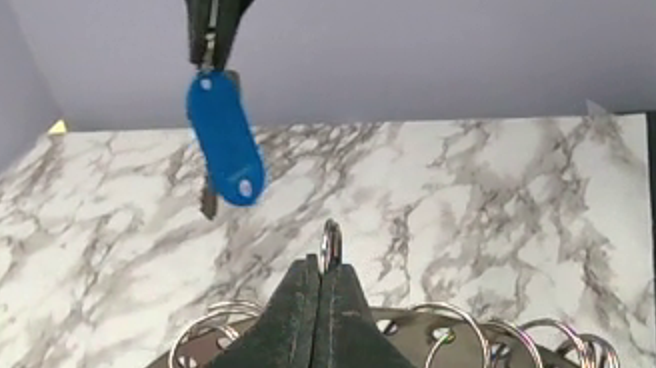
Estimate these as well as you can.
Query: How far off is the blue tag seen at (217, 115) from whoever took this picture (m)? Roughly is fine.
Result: 0.26 meters from the camera.
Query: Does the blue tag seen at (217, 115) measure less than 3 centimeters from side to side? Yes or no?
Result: Yes
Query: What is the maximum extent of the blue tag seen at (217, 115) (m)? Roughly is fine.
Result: 0.05 meters.
